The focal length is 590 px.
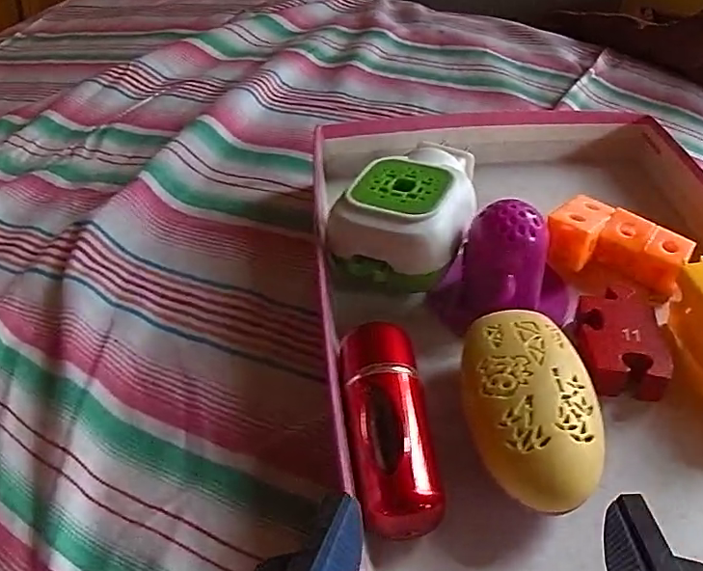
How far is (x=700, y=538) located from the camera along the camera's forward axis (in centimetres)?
15.4

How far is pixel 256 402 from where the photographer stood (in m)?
0.213

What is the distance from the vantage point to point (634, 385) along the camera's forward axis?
19.8 cm

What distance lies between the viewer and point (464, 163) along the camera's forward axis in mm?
258

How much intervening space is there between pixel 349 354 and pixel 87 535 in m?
0.110

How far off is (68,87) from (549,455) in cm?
48.6

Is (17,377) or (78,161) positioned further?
(78,161)

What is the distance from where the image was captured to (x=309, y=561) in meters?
0.091

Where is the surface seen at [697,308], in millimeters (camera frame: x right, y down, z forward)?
(130, 6, 196)

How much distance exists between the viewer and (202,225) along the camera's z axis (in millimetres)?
295

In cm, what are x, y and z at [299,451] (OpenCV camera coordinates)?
(-1.9, 5.5, 19.5)

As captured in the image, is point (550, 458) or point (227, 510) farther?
point (227, 510)

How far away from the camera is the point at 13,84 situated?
1.616 feet

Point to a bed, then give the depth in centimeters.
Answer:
(118, 218), 28.5 centimeters

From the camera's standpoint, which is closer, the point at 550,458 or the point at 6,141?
the point at 550,458

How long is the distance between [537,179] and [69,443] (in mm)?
252

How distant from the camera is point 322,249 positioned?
0.224 metres

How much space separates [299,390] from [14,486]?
11.9cm
